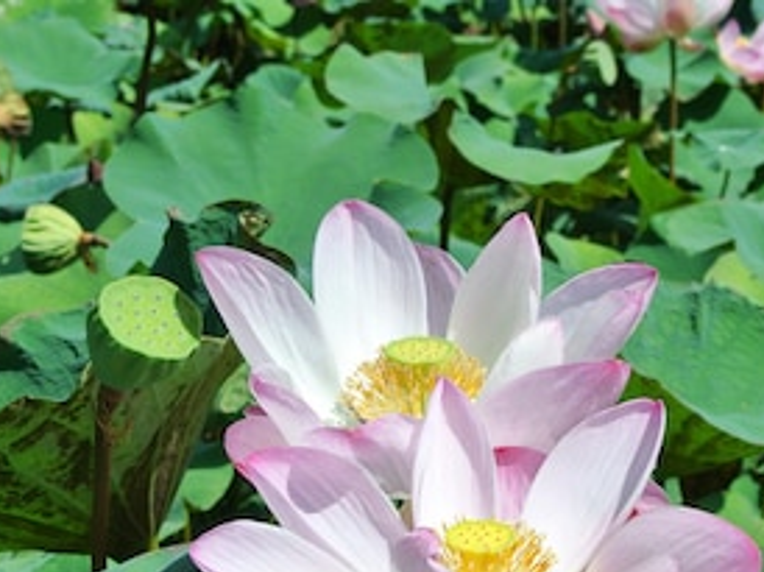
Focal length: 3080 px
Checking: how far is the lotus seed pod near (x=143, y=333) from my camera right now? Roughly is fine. around 119 cm
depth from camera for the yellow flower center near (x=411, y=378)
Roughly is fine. around 126 cm
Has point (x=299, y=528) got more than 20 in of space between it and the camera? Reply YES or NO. YES
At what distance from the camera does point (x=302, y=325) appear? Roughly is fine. around 126 cm
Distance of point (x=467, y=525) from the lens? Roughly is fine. around 115 cm
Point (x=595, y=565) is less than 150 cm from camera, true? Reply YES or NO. YES
